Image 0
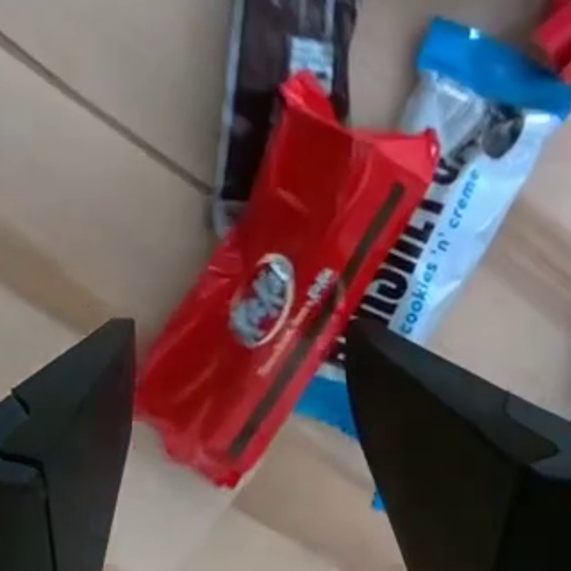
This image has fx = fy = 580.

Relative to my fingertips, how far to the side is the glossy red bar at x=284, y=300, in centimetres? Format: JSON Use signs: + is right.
{"right_cm": 0.6}
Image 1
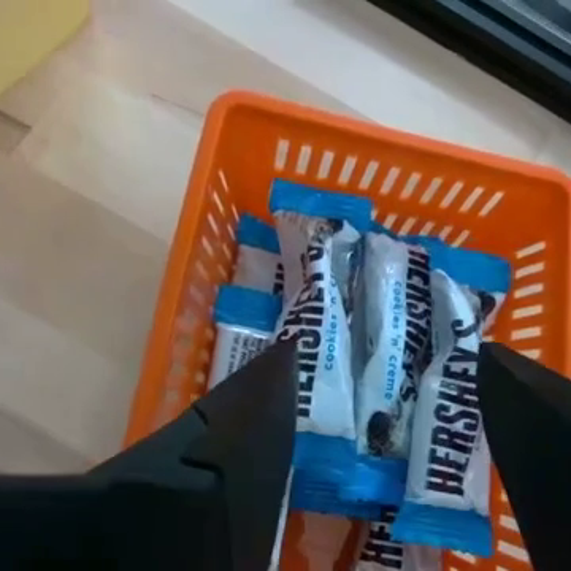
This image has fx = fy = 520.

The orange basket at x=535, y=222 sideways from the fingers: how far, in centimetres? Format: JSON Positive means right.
{"right_cm": 4.9}
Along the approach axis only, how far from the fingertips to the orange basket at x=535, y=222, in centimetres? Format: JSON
{"result_cm": 6.9}
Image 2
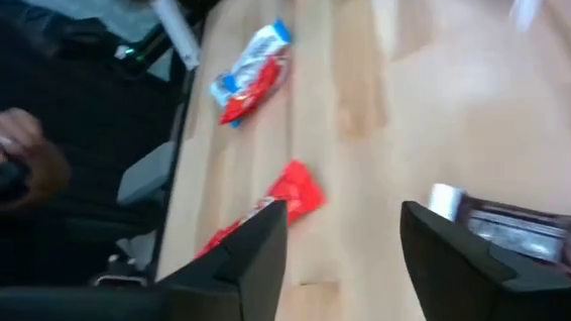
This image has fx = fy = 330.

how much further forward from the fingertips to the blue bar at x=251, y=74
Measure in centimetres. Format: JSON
{"result_cm": 24.0}
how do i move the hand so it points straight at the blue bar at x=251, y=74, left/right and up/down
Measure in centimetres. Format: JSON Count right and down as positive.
{"right_cm": -8.1, "down_cm": -2.4}
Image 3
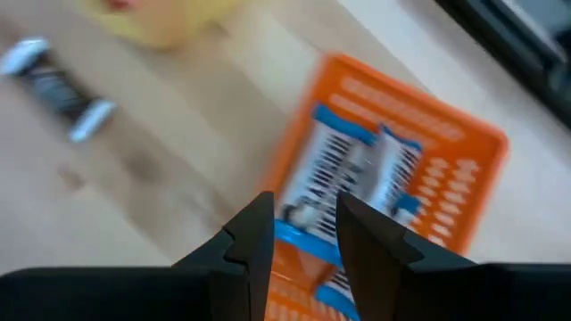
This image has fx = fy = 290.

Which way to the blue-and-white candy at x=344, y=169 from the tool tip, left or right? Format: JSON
{"result": "right"}
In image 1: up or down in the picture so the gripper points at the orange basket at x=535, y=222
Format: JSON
{"result": "up"}
